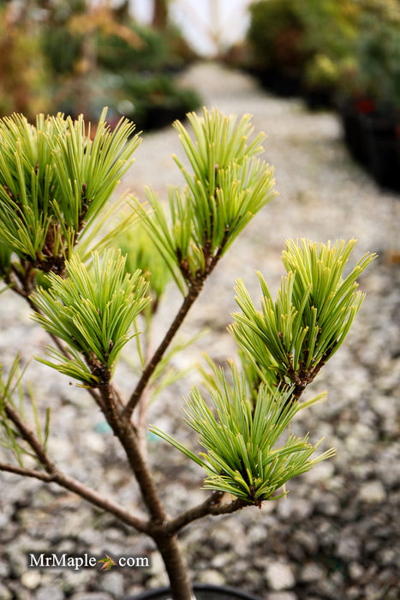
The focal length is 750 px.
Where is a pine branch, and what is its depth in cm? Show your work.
Pixel: (161, 351)
Endpoints: (123, 419), (202, 282)
Apparent size = √((202 − 123)² + (419 − 282)²) = 158 px
Physical size ≈ 8.7 cm
Distance = focal length × physical size ÷ apparent size = 750 × 8.7 ÷ 158 = 41.3 cm
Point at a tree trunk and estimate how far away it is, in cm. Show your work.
Pixel: (175, 567)
Endpoints: (164, 534), (186, 599)
Apparent size = √((186 − 164)² + (599 − 534)²) = 69 px
Physical size ≈ 4.2 cm
Distance = focal length × physical size ÷ apparent size = 750 × 4.2 ÷ 69 = 45.7 cm
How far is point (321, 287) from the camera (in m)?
0.351
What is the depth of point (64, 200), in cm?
36.2
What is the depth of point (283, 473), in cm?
35.9
